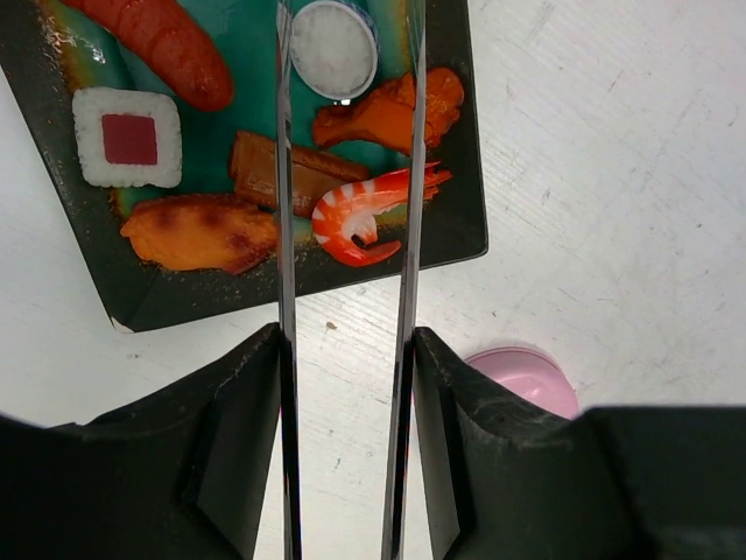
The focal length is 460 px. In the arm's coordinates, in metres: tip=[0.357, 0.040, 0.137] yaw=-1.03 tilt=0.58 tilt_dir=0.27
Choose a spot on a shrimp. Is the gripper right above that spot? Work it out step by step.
Shrimp: pixel (343, 215)
Going straight down, the gripper lands at: (322, 254)
Error right in the image ≈ 0.009 m
Error up in the image ≈ 0.023 m
Image right, in the arm's axes = (cos(yaw), sin(yaw)) = (cos(-1.03), sin(-1.03)) = (0.515, -0.857)
Image up, in the arm's axes = (-sin(yaw), cos(yaw)) = (0.857, 0.515)
Move = error right × image right + error up × image up = 0.009 × (0.515, -0.857) + 0.023 × (0.857, 0.515) = (0.024, 0.004) m
New position = tip + move = (0.357, 0.040) + (0.024, 0.004) = (0.381, 0.044) m
Distance to move = √(0.024² + 0.004²) = 0.024 m
Lined up (within 0.02 m)? 0.024 ≥ 0.02, so no
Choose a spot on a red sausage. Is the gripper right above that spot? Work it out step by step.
Red sausage: pixel (156, 29)
Going straight down, the gripper lands at: (322, 254)
Error right in the image ≈ -0.067 m
Error up in the image ≈ 0.103 m
Image right, in the arm's axes = (cos(yaw), sin(yaw)) = (cos(-1.03), sin(-1.03)) = (0.515, -0.857)
Image up, in the arm's axes = (-sin(yaw), cos(yaw)) = (0.857, 0.515)
Move = error right × image right + error up × image up = -0.067 × (0.515, -0.857) + 0.103 × (0.857, 0.515) = (0.054, 0.110) m
New position = tip + move = (0.357, 0.040) + (0.054, 0.110) = (0.411, 0.150) m
Distance to move = √(0.054² + 0.110²) = 0.123 m
Lined up (within 0.02 m)? 0.123 ≥ 0.02, so no
